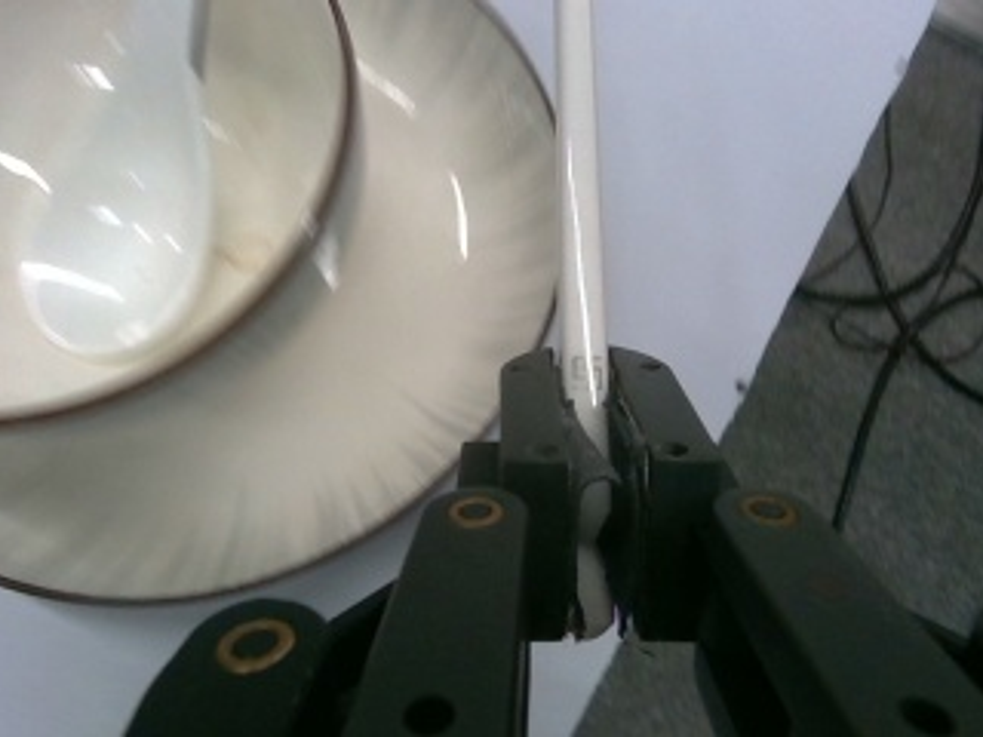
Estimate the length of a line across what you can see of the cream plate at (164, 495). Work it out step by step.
True span: about 16.5 cm
Opposite edges: (10, 586), (546, 102)
Apparent span = sqrt((546 - 10)^2 + (586 - 102)^2) = 722 px
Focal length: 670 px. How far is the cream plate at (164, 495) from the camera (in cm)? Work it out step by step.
Depth = focal length * true span / apparent span = 670 * 16.5 / 722 = 15.3 cm
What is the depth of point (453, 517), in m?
0.070
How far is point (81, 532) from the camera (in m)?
0.149
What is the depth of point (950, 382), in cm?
90.1
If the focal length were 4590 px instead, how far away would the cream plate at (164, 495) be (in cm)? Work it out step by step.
Depth = focal length * true span / apparent span = 4590 * 16.5 / 722 = 104.9 cm
